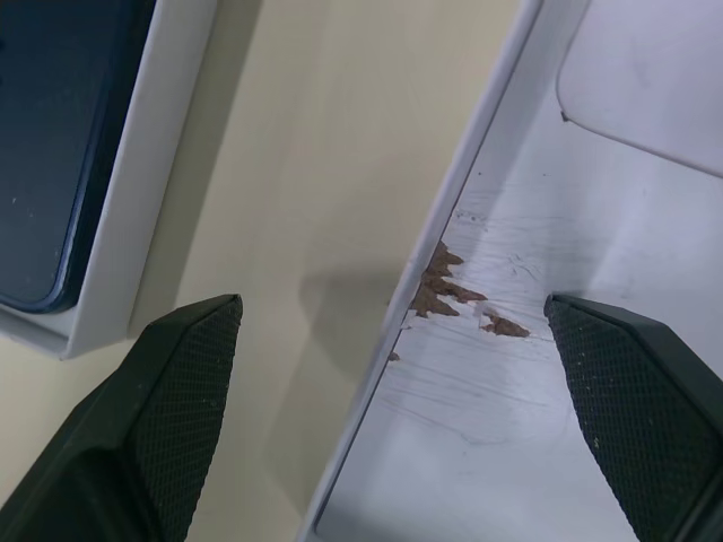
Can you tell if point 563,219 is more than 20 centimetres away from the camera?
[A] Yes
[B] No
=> B
